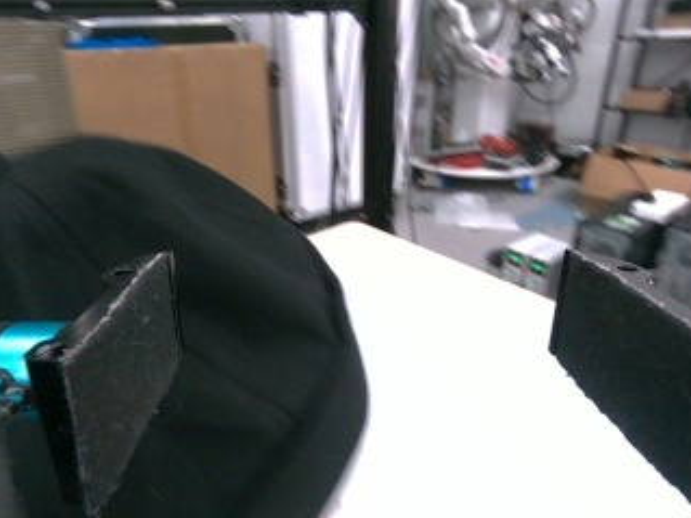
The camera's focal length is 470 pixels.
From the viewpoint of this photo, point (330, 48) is 122.4 centimeters away.
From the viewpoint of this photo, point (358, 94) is 140.3 centimeters away.
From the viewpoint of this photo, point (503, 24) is 263.9 centimeters away.
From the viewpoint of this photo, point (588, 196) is 241.6 centimeters away.
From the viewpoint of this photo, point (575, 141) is 310.4 centimeters away.
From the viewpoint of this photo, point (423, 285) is 57.2 centimeters away.
